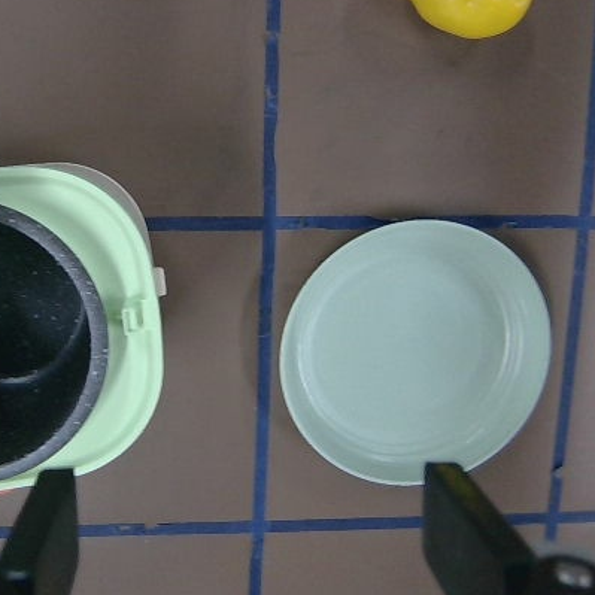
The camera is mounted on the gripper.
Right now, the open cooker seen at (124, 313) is 171 mm from the gripper tips.
